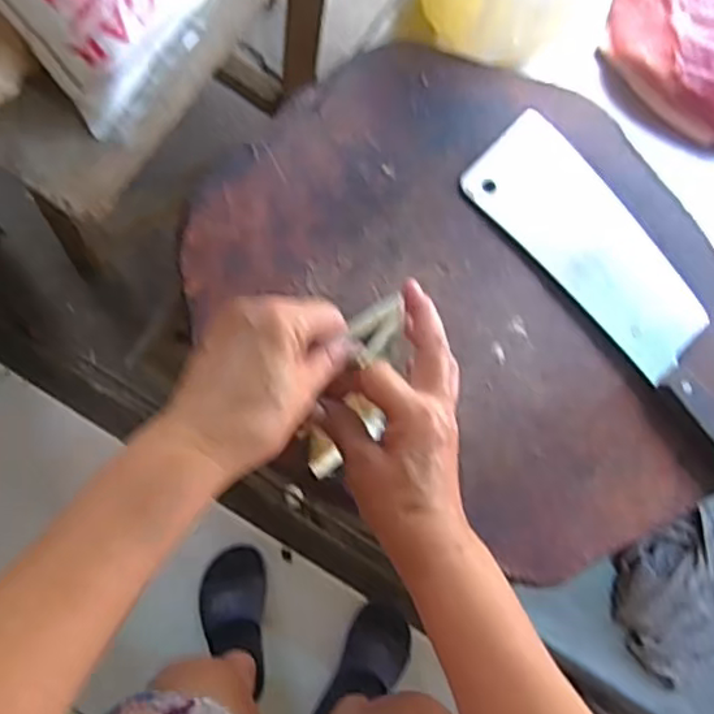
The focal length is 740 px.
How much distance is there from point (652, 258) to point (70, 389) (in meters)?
1.052

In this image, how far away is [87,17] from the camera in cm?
43.9

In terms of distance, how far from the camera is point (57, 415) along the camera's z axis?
4.145ft

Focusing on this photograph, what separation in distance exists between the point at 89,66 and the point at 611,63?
506 mm

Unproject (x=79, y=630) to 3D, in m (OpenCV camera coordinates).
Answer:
(-0.125, 0.124, 0.334)

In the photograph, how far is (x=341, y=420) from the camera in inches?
17.51

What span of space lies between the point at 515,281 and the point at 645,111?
0.967ft

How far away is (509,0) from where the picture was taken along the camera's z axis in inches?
22.08

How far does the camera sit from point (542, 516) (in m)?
0.565

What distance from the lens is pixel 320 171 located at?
1.844 ft

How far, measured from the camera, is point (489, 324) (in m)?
0.576

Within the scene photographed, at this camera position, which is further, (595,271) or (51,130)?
(595,271)

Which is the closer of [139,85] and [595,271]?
[139,85]

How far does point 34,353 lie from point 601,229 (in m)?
1.041

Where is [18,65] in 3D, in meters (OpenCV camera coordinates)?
(-0.214, -0.184, 0.472)

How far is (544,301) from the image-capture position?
583 mm

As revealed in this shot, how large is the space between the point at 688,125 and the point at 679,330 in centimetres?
25.8

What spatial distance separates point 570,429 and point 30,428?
988 mm

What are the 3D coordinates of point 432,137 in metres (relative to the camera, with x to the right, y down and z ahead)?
(0.059, -0.171, 0.582)

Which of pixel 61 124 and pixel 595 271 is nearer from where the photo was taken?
pixel 61 124

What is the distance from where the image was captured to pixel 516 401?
572mm
